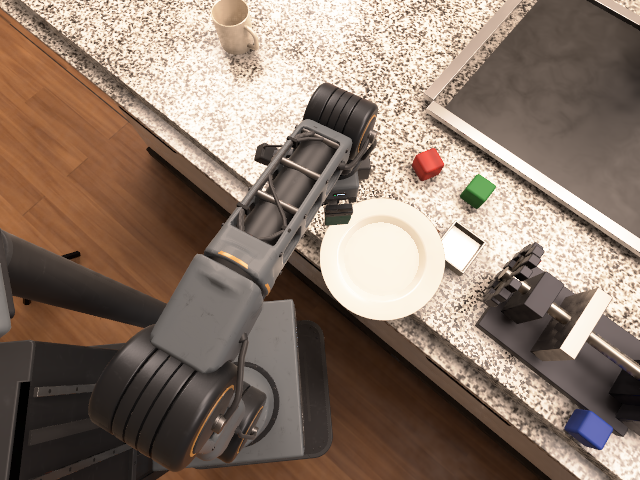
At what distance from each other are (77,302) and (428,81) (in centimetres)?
90.4

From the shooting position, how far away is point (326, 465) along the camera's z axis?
1.58 meters

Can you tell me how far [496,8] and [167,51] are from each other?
867 mm

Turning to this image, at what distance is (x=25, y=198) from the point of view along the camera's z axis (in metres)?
1.91

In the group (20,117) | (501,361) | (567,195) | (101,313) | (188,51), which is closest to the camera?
(101,313)

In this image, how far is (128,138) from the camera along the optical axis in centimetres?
201.0

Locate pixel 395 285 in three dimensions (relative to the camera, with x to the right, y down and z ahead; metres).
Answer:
(0.157, 0.095, 0.857)

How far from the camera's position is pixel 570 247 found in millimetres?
892

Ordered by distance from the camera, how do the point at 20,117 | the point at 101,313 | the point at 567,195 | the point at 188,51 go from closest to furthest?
1. the point at 101,313
2. the point at 567,195
3. the point at 188,51
4. the point at 20,117

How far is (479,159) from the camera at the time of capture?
37.63 inches

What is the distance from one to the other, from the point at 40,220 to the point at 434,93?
1809mm

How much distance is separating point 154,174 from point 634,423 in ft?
6.31

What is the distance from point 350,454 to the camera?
5.236 ft

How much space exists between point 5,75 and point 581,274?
266.6 centimetres

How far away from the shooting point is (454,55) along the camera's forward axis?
3.429ft

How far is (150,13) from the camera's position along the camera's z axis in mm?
1080

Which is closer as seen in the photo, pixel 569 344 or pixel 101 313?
pixel 101 313

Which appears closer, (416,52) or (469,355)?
(469,355)

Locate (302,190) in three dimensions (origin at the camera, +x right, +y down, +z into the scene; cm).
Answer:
(-1.8, -5.0, 41.4)

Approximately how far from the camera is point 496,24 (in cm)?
104.1

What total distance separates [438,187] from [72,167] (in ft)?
5.87

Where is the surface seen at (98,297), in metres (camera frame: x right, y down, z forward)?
(-0.267, 0.069, 0.496)

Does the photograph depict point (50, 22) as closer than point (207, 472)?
Yes
